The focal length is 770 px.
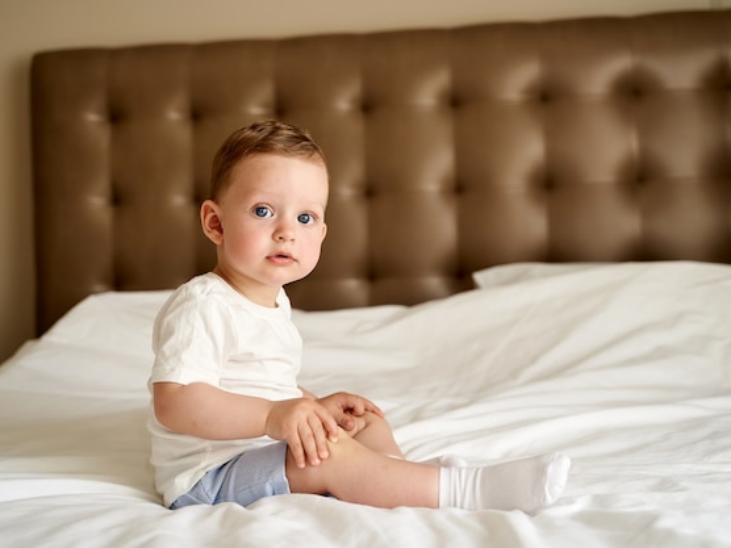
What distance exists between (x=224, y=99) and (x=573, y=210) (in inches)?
40.3

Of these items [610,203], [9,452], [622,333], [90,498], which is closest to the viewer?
[90,498]

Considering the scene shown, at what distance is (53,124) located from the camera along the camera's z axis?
220 centimetres

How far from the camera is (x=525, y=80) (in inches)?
83.6

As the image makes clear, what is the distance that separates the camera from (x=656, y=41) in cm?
208

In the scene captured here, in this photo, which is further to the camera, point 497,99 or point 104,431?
point 497,99

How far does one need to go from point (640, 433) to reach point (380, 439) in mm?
458

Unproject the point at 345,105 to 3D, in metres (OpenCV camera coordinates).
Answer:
(-0.06, -0.47, 2.16)

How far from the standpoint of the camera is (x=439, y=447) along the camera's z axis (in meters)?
1.18

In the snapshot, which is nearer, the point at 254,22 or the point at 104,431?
the point at 104,431

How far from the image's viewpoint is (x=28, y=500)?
947 millimetres

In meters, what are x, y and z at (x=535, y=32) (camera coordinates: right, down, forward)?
(0.47, -0.67, 2.12)

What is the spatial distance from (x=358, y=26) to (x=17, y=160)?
3.73 ft

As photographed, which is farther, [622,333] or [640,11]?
[640,11]

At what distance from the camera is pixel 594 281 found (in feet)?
5.90

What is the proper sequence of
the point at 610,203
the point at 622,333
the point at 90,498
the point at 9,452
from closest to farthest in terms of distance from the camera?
the point at 90,498
the point at 9,452
the point at 622,333
the point at 610,203

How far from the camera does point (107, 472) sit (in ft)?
3.61

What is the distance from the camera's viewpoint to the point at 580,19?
213 centimetres

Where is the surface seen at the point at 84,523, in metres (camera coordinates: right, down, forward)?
(-0.31, 0.27, 0.84)

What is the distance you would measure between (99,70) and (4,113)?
421mm

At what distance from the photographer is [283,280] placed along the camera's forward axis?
1.07 m

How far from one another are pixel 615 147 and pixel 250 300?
1348mm

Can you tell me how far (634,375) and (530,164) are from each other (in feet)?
2.55
